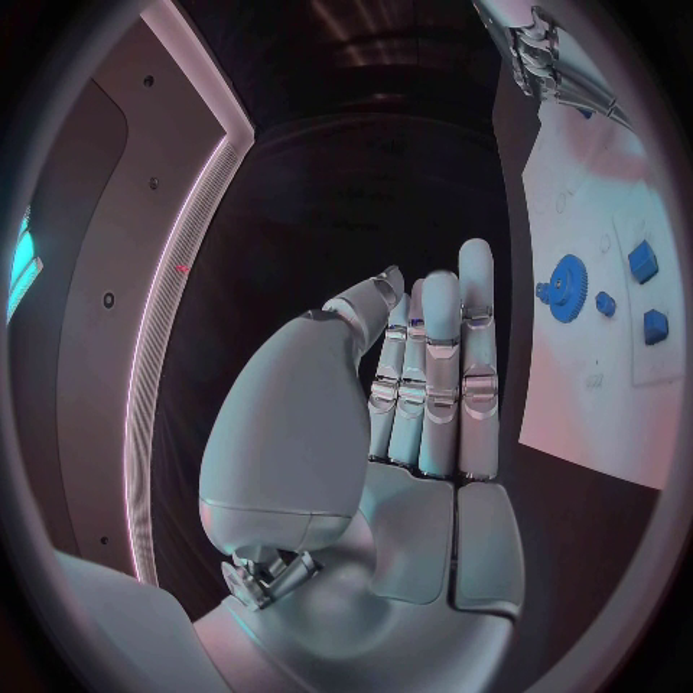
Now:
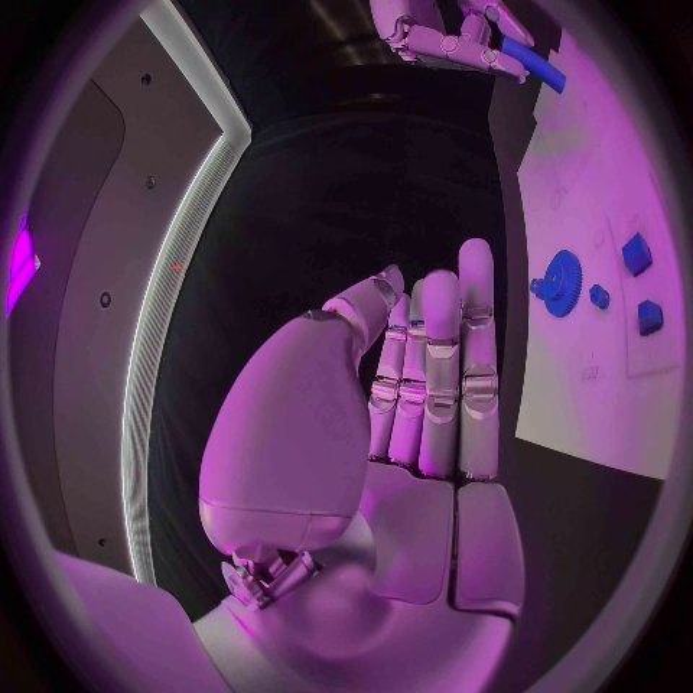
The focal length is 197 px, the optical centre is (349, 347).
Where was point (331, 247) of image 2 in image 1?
[333, 249]
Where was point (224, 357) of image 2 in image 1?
[226, 358]
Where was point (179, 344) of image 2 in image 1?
[182, 345]
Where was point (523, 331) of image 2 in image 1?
[527, 335]
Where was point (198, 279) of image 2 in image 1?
[201, 280]
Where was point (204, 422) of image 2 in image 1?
[206, 423]
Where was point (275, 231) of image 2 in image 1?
[277, 233]
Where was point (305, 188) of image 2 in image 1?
[307, 189]
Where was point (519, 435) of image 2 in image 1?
[522, 441]
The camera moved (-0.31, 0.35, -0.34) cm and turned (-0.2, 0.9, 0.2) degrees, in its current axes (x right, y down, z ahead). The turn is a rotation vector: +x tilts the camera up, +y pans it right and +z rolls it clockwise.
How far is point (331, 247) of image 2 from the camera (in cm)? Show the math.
Match in image 1: (333, 249)
Lens distortion: too large to triangulate
Depth ≈ 68.5 cm
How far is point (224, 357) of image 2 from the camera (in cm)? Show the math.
Match in image 1: (226, 358)
Lens distortion: too large to triangulate
Depth ≈ 77.7 cm
